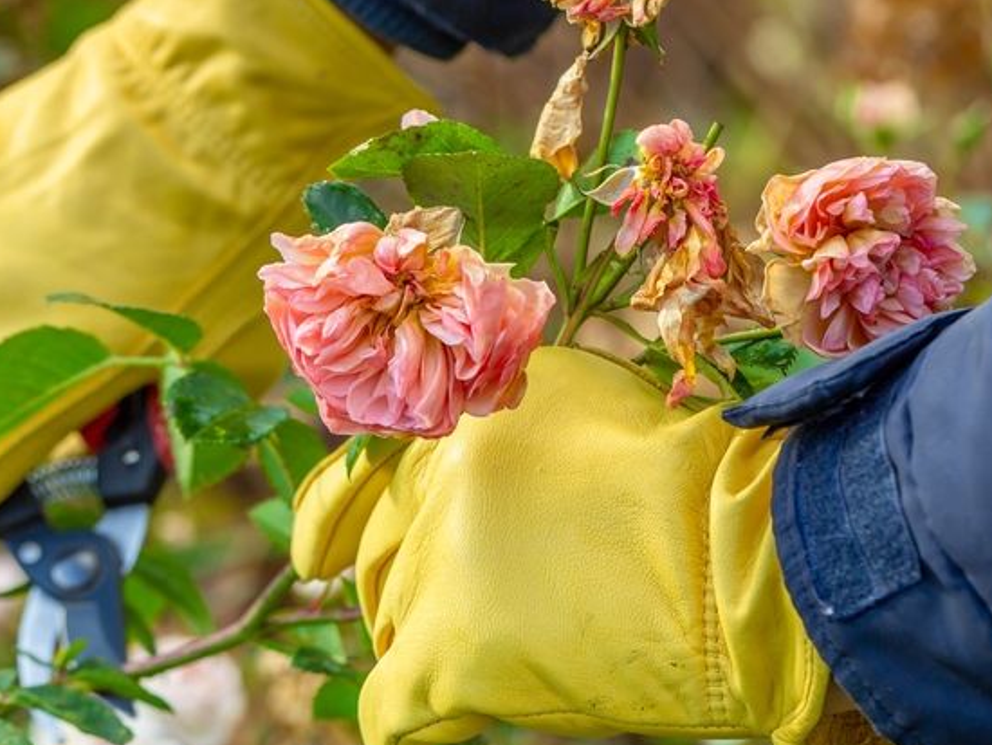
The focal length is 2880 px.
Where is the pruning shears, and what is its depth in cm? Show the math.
Location: (83, 554)
Opposite edges: (40, 727), (130, 395)
Apparent span = sqrt((130 - 40)^2 + (727 - 395)^2) = 344 px
Real span: about 11.2 cm
Distance = focal length * real span / apparent span = 2880 * 11.2 / 344 = 93.8 cm
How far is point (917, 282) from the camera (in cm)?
73.2
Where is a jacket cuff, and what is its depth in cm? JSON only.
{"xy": [915, 596], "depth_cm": 70.4}
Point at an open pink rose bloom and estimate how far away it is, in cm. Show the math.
Location: (401, 325)
Opposite edges: (267, 293), (531, 350)
Apparent span = sqrt((531 - 267)^2 + (350 - 293)^2) = 270 px
Real span: about 6.5 cm
Distance = focal length * real span / apparent span = 2880 * 6.5 / 270 = 69.3 cm
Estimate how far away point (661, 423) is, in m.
0.758
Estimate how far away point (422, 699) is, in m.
0.751
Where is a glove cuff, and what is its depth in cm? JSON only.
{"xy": [792, 657], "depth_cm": 72.7}
